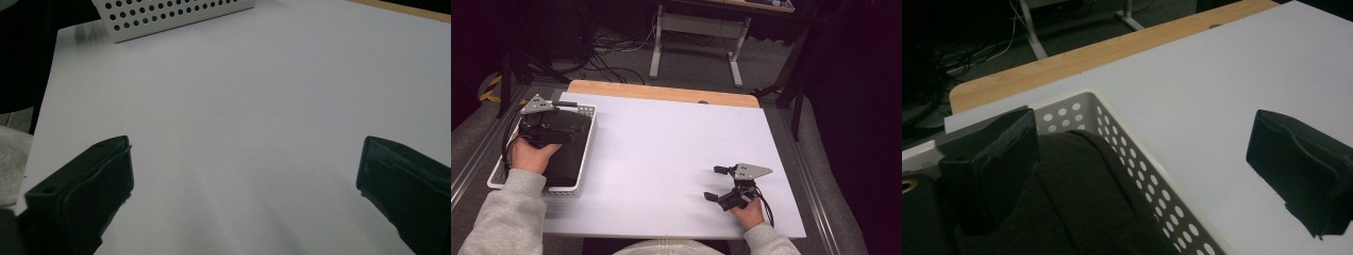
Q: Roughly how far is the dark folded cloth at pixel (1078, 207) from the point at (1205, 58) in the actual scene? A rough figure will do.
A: Approximately 34 cm
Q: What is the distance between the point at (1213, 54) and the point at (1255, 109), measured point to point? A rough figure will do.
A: Approximately 15 cm
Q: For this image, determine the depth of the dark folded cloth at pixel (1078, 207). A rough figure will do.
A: Approximately 23 cm
